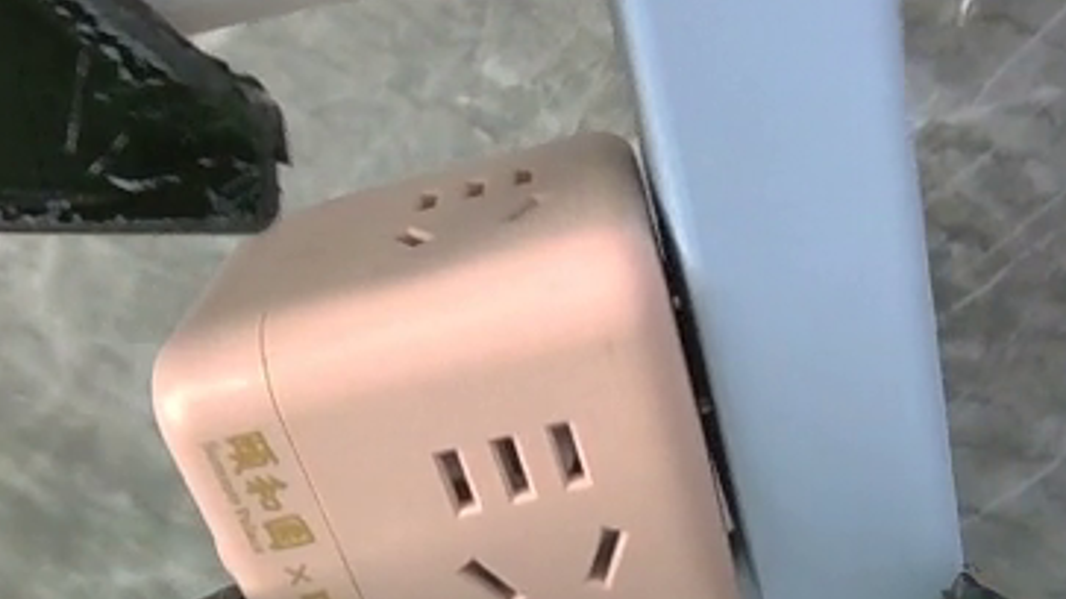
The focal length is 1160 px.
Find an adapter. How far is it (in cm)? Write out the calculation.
Position in the image: (424, 397)
Opposite edges: (195, 499), (689, 381)
Apparent size = sqrt((689 - 195)**2 + (499 - 381)**2) = 508 px
True size ~ 5.6 cm
Distance from the camera = focal length * true size / apparent size = 1160 * 5.6 / 508 = 12.8 cm
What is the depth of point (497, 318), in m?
0.118
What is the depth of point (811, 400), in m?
0.133
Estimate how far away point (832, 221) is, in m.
0.123
